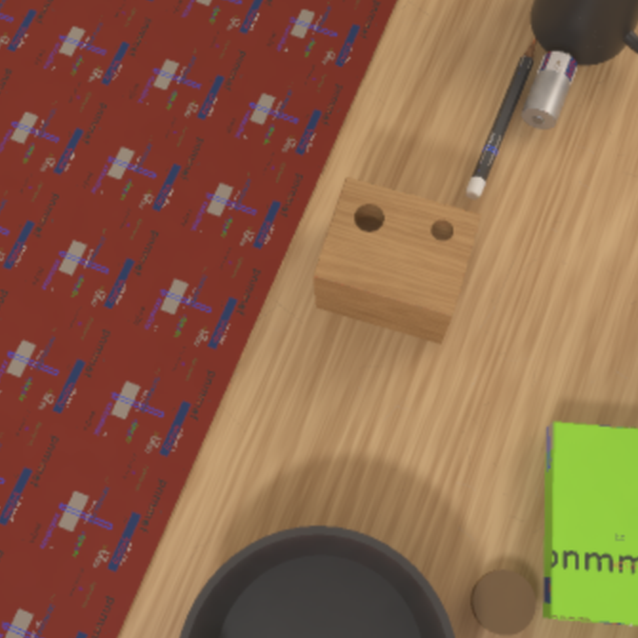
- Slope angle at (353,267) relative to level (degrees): 0
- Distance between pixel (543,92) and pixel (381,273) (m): 0.20
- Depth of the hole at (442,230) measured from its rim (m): 0.01
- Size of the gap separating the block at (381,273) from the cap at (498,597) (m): 0.15
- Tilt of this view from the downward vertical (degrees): 17
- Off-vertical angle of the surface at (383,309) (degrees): 0
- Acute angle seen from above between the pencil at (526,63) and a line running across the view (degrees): 67
